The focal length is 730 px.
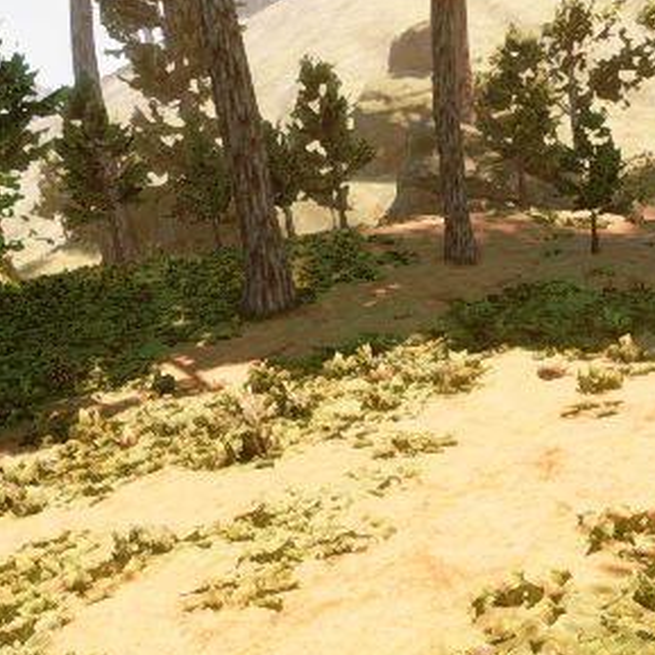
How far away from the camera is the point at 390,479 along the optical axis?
754 cm

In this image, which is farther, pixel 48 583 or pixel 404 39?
pixel 404 39

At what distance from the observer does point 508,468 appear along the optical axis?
7094mm

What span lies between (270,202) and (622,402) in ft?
32.9

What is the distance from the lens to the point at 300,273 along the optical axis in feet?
62.2

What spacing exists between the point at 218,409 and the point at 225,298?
640 centimetres

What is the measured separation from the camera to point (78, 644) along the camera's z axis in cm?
528

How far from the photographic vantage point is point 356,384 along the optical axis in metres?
11.9

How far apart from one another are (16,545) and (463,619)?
572 centimetres

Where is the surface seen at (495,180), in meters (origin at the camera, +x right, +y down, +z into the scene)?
(6.72, -5.76, 28.98)

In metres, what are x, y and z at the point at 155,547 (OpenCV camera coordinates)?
(-1.60, 2.08, 6.76)

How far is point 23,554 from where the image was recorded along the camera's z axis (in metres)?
7.72

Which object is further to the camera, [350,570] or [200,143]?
[200,143]

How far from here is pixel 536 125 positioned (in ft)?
82.0

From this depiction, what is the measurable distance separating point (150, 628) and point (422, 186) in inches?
1058

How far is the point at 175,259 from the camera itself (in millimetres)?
20829

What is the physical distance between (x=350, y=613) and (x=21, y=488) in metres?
6.81

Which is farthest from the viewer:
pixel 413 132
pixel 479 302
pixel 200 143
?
pixel 413 132

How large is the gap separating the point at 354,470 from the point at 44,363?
928 centimetres

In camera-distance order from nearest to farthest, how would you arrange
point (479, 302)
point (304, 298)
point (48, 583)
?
1. point (48, 583)
2. point (479, 302)
3. point (304, 298)

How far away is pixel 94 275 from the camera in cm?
2112

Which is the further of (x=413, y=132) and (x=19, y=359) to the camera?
(x=413, y=132)

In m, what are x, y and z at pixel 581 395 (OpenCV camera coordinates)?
(3.27, 0.89, 9.14)
